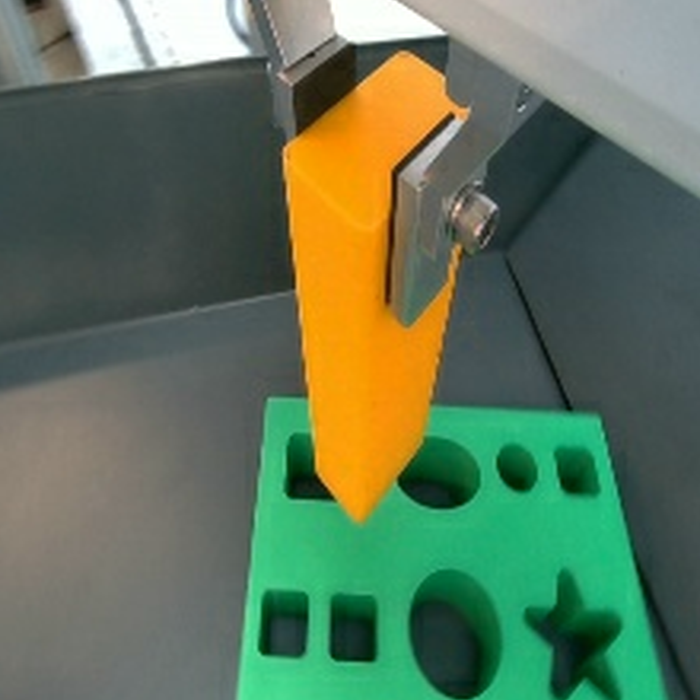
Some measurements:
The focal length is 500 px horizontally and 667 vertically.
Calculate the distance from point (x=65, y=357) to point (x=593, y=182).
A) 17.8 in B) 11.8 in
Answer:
A
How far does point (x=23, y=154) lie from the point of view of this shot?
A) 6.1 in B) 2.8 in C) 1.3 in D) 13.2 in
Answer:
D
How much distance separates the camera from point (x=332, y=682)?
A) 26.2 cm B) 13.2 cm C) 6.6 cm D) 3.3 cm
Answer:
A
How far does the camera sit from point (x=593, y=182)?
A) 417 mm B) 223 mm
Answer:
A
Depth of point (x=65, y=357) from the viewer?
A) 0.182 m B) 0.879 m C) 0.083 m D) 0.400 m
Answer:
D
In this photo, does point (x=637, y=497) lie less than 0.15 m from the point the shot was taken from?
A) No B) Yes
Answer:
A
